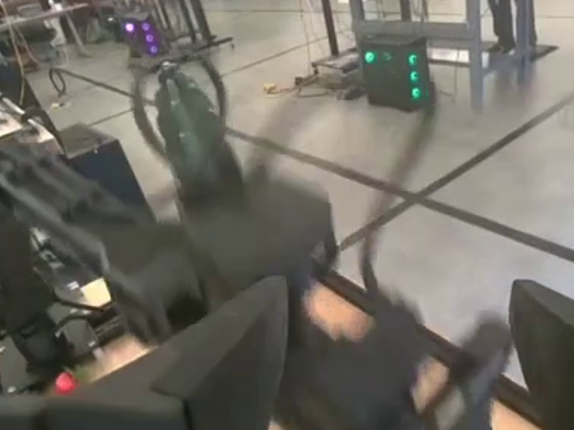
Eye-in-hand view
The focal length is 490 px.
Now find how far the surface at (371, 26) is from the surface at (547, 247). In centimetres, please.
241.9 cm

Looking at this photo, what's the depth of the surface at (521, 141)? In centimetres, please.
275.5 cm

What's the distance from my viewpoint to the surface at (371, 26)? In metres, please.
3.700 m

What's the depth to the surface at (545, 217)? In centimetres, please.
207.3 cm

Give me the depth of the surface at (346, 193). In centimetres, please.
275.0 cm

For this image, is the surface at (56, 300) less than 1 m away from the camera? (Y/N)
Y

